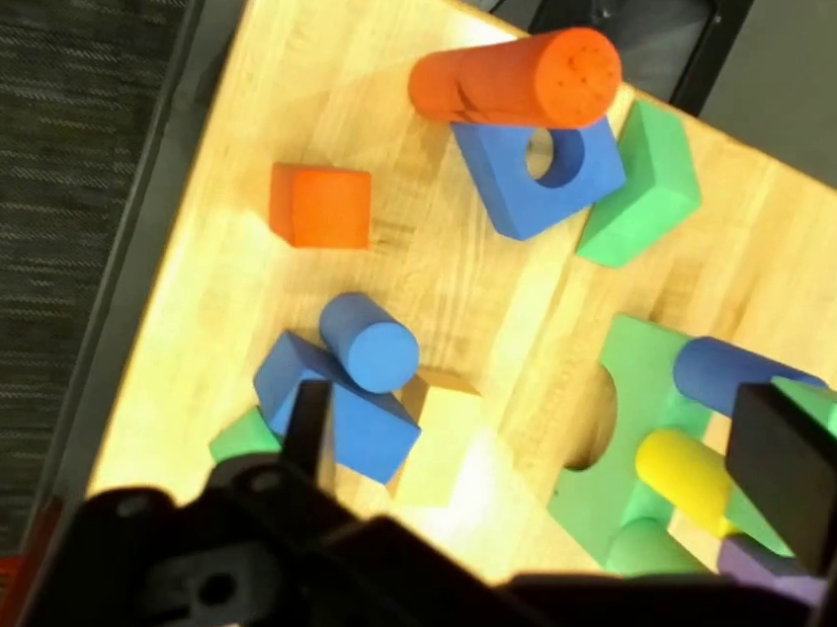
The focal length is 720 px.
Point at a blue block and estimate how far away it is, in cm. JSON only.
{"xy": [531, 201], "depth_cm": 41.5}
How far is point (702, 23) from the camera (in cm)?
102.9
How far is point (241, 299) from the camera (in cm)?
41.9
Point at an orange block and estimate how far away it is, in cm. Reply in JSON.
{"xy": [319, 195], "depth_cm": 33.8}
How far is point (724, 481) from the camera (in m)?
0.372
